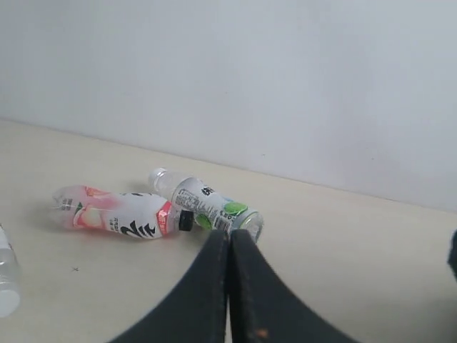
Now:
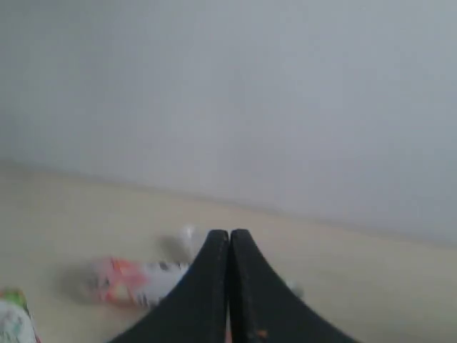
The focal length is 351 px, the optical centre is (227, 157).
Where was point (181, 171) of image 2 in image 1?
[155, 128]
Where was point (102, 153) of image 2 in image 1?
[76, 109]
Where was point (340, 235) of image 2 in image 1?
[301, 189]
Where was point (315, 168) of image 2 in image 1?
[282, 125]
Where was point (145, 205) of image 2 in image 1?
[117, 159]
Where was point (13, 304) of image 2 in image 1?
out of view
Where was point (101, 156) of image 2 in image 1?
[75, 113]
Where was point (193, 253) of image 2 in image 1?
[163, 197]
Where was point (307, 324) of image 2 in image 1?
on the gripper
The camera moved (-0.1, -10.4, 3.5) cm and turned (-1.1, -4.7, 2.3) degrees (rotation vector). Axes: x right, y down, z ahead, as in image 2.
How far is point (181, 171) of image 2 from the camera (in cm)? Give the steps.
Match in image 1: (155, 128)
Lens distortion: small
Without the rotation = (155, 128) rotated by (1.1, 4.7, -2.3) degrees = (183, 124)
Parallax in y = 124 − 171 = -47 px
Pixels from centre = 124 − 157 = -33 px
Depth = (focal length × move down − pixels from centre × move ahead) / parallax = (351 × (-10.4) − (-33) × 3.5) / (-47) = (-3650.4 − (-115.5)) / (-47) = -3534.9 / (-47) = 75.2 cm
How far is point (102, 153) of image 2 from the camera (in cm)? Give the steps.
Match in image 1: (76, 109)
Lens distortion: small
Without the rotation = (76, 109) rotated by (1.1, 4.7, -2.3) degrees = (107, 109)
Parallax in y = 109 − 153 = -44 px
Pixels from centre = 109 − 157 = -48 px
Depth = (focal length × move down − pixels from centre × move ahead) / parallax = (351 × (-10.4) − (-48) × 3.5) / (-44) = (-3650.4 − (-168)) / (-44) = -3482.4 / (-44) = 79.1 cm
